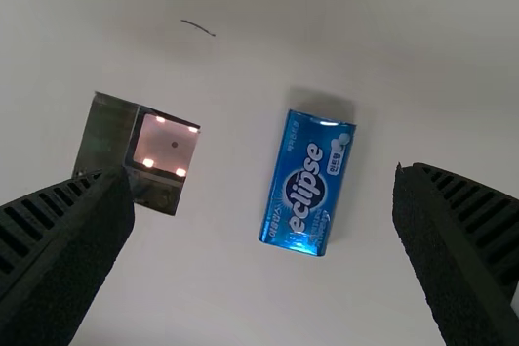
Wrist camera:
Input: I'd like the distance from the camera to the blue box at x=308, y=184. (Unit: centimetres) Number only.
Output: 20.8
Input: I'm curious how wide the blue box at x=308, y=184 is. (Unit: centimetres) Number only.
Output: 3.6
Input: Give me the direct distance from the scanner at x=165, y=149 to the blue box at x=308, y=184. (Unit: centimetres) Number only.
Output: 9.2
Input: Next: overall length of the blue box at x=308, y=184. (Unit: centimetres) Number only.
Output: 7.4
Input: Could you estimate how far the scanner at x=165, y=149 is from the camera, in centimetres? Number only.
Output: 23.4
